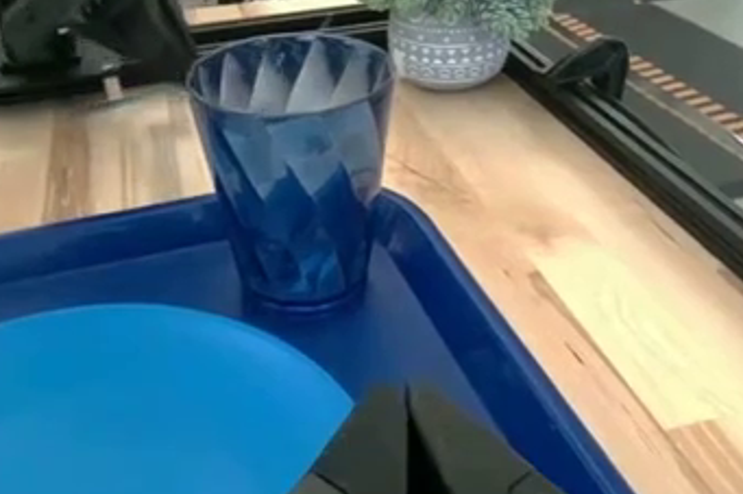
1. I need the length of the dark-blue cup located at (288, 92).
13 centimetres
